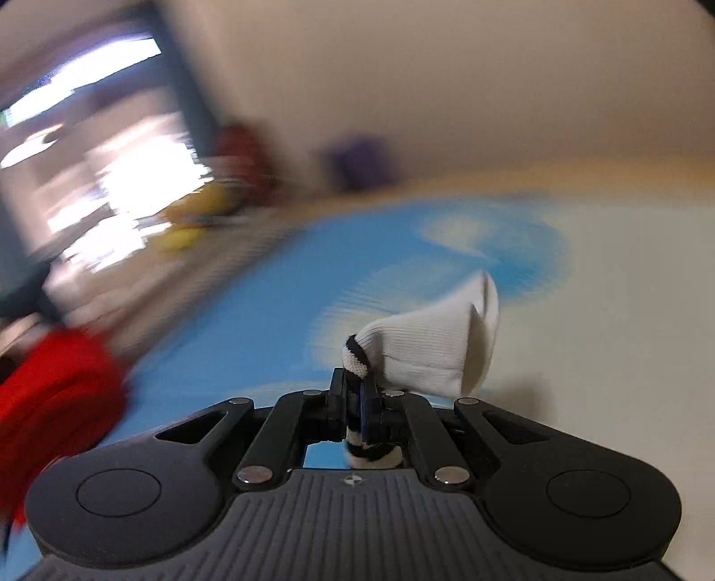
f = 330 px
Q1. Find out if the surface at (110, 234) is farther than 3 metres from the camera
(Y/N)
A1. N.

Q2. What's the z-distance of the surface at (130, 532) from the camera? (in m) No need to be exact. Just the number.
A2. 0.03

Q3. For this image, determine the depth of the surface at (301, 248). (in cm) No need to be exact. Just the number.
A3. 104

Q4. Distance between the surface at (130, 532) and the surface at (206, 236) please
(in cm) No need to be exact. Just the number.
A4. 134

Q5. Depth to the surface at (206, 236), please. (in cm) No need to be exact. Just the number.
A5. 122

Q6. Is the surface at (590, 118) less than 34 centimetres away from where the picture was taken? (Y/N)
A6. N.

